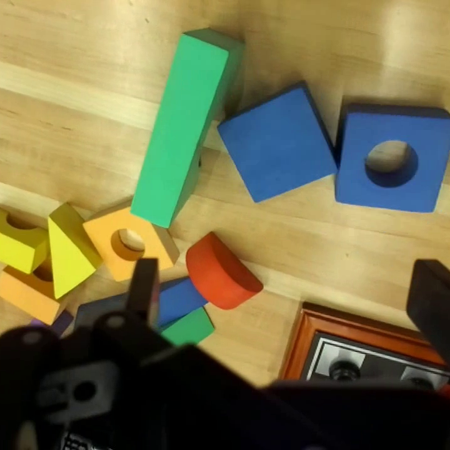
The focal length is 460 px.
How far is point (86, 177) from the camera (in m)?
0.47
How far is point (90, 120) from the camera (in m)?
0.44
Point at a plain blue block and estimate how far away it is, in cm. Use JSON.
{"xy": [277, 141], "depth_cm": 37.2}
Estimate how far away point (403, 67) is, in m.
0.36
